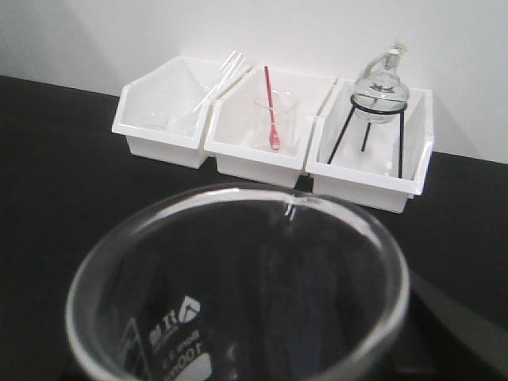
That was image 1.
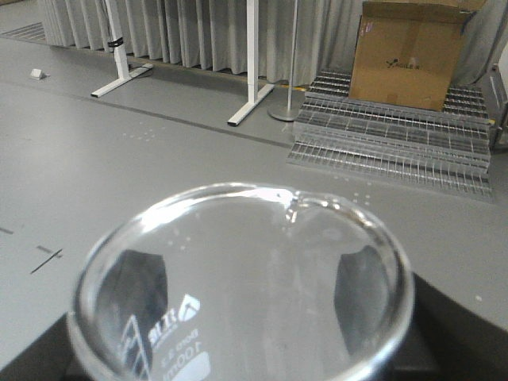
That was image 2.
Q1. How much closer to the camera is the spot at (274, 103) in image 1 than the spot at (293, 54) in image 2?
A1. 1.619 meters.

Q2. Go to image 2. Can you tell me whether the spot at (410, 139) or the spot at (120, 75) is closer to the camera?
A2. The spot at (410, 139).

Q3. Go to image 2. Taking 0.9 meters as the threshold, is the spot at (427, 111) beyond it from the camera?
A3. Yes.

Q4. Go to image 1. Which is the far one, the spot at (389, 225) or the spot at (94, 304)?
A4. The spot at (389, 225).

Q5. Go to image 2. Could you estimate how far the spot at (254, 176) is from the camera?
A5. 1.945 meters.

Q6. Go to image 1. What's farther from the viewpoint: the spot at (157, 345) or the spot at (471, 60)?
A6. The spot at (471, 60).

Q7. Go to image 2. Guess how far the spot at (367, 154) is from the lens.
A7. 2.065 meters.

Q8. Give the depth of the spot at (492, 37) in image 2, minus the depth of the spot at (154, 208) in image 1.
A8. 2.163 meters.

